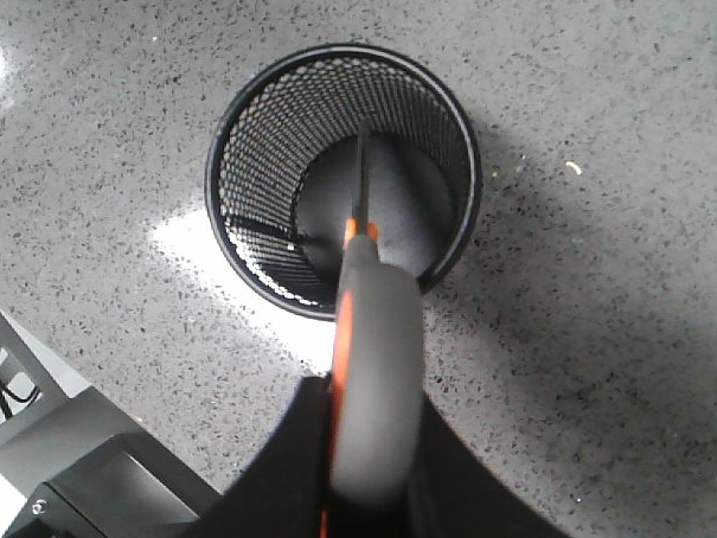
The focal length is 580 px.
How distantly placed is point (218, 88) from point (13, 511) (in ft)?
1.448

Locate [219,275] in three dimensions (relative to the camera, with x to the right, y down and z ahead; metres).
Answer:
(-0.069, 0.003, 0.291)

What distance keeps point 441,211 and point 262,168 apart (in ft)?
0.288

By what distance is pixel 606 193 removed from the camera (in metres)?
0.265

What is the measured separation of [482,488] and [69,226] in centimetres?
28.6

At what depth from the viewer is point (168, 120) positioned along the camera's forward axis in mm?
296

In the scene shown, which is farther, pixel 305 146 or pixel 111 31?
pixel 111 31

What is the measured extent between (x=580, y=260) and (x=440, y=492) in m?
0.215

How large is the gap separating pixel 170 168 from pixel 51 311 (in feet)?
0.315

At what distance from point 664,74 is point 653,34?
0.019 meters

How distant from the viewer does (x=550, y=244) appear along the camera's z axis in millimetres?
268

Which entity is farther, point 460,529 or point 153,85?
point 153,85

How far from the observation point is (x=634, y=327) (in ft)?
0.857

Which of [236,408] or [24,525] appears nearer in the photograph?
[236,408]

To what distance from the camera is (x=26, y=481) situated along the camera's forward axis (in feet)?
1.743

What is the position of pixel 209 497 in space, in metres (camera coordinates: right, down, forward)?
(-0.150, 0.229, 0.592)

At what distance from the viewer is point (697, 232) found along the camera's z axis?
0.259 meters

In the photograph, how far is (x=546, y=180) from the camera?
0.269 metres

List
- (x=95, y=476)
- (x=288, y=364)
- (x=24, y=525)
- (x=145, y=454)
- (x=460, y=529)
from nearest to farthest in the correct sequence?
(x=460, y=529) → (x=288, y=364) → (x=24, y=525) → (x=95, y=476) → (x=145, y=454)

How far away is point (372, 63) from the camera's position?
7.49 inches

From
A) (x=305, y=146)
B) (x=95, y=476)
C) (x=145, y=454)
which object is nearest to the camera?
(x=305, y=146)

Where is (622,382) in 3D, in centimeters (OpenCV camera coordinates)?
(11.8, 5.0, 26.1)

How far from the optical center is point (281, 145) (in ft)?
0.771
